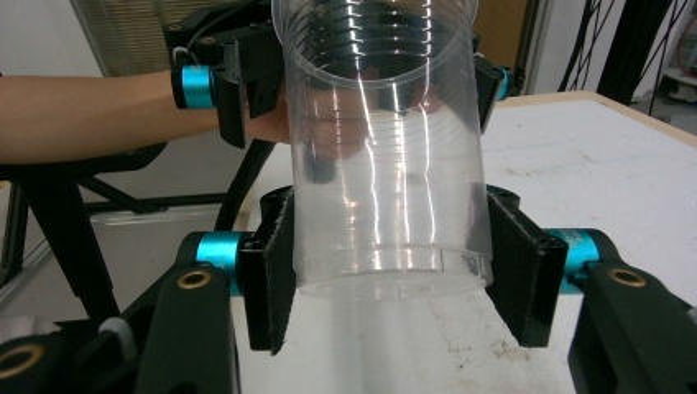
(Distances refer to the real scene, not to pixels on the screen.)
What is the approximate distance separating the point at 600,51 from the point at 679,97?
40.73 inches

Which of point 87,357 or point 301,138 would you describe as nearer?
point 87,357

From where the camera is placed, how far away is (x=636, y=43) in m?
1.109

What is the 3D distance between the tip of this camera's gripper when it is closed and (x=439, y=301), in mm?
162

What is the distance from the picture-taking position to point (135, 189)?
159.3 cm

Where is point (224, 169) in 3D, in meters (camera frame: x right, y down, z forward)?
(-0.588, -0.127, 1.696)

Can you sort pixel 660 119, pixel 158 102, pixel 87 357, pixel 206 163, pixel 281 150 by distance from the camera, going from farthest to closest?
pixel 660 119, pixel 206 163, pixel 281 150, pixel 158 102, pixel 87 357

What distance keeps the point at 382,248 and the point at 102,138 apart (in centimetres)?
33.4

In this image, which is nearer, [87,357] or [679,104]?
[87,357]

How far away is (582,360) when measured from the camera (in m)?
0.071

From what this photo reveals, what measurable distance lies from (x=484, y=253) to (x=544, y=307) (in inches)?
0.68

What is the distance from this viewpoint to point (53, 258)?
1230mm

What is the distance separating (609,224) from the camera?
30.6cm

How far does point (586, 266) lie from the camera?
0.246ft

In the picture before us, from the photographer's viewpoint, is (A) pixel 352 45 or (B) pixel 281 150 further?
(B) pixel 281 150

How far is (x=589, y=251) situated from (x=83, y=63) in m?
2.883

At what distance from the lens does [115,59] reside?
2.254m

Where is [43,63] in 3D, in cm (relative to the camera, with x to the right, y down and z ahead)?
(-188.3, -82.6, 219.4)

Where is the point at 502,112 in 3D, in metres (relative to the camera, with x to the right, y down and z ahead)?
(0.229, -0.125, 0.529)

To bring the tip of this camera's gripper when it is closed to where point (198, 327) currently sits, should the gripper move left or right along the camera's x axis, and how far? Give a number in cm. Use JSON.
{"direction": "left", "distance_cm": 3.3}

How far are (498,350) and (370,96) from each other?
0.196 meters

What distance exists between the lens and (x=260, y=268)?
0.077 meters

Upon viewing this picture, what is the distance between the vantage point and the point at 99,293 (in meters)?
0.520

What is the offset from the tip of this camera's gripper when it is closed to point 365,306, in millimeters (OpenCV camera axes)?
(4, 70, 138)

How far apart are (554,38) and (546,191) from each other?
72.79 inches

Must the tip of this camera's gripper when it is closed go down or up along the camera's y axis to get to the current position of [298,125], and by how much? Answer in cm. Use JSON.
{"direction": "up", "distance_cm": 2.5}

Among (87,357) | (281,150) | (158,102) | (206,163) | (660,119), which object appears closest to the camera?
(87,357)
